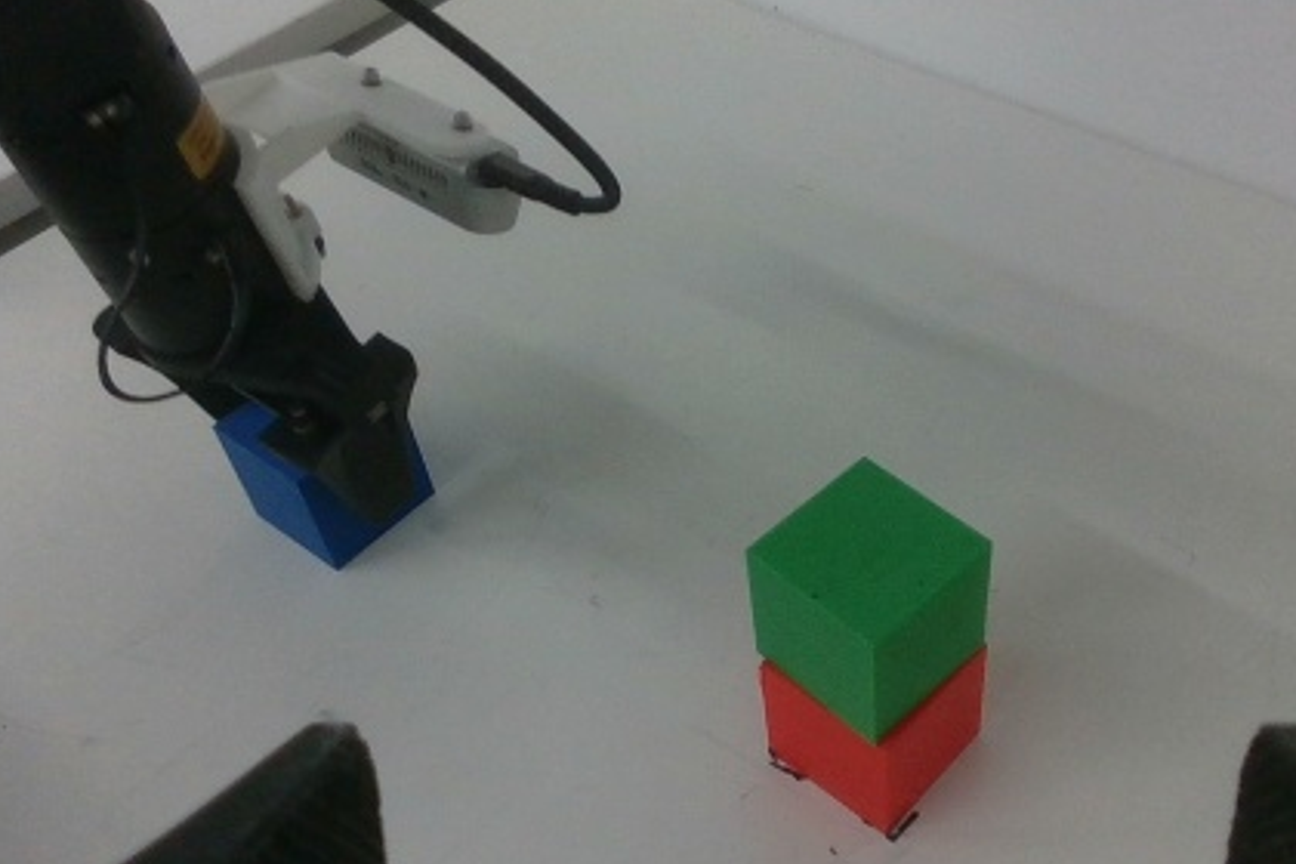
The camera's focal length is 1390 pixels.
the green cube seen at (868, 569) broader than 6 in
Return JSON. -> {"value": false}
Please tell me the depth of the green cube seen at (868, 569) as seen from the camera. Measure in inches. Return JSON. -> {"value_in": 15.2}
What's the distance to the blue block seen at (300, 507) from the camera position, in inches? Return JSON. -> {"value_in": 20.2}
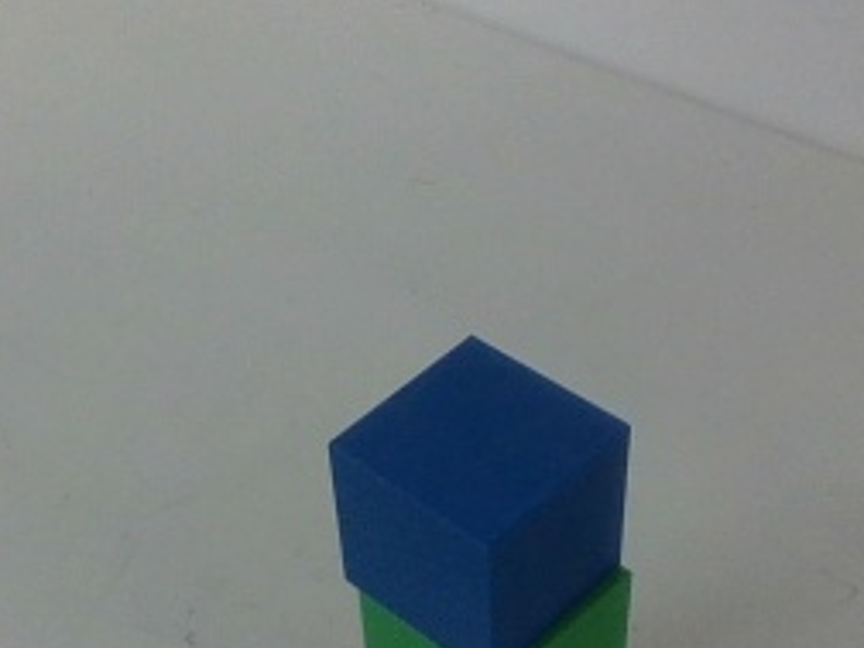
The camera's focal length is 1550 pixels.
the blue block seen at (481, 468) broader than 1.9 in
Return JSON. -> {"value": true}
Please tell me the depth of the blue block seen at (481, 468) as seen from the camera. Measure in inches. Return JSON. -> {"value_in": 13.5}
